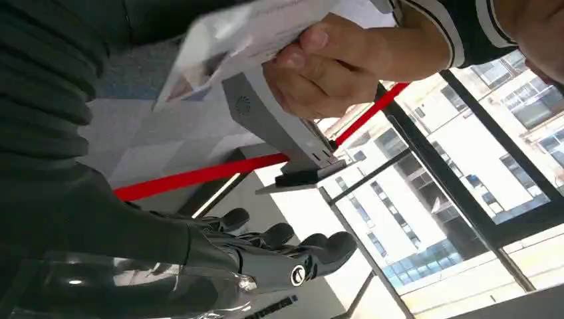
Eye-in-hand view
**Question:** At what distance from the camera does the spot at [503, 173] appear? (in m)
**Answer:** 3.02

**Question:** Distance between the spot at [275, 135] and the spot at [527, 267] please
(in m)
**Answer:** 3.38

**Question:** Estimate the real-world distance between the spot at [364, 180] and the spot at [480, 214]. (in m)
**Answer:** 1.38

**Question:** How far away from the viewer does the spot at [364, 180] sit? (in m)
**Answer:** 3.94

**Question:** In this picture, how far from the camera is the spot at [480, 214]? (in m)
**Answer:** 3.04

